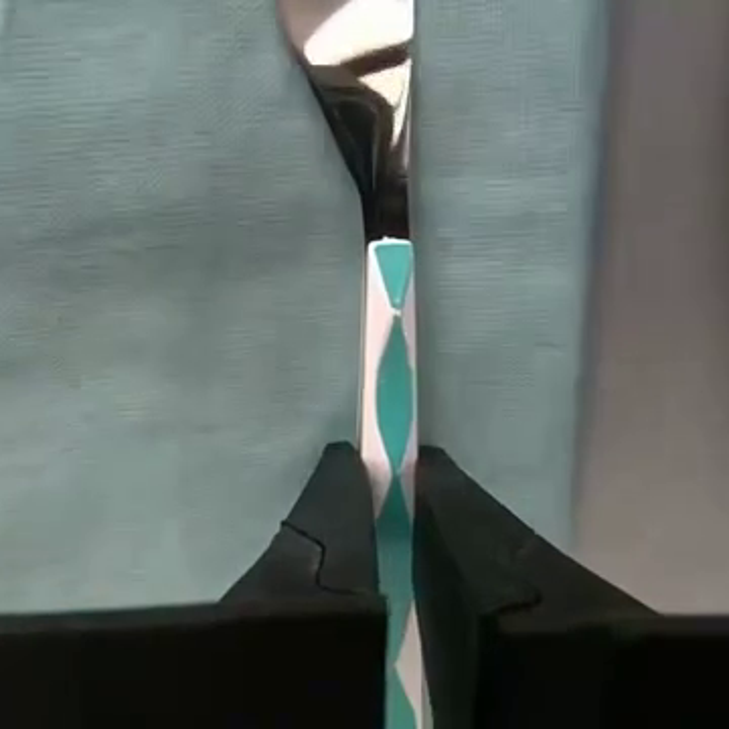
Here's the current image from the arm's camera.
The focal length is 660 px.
Which way should the end effector shift to line up with the napkin at (59, 304), left or right?

left

In the tool frame, what's the up-or-down component of the offset to the napkin at (59, 304) from the tool axis?

up by 0.032 m

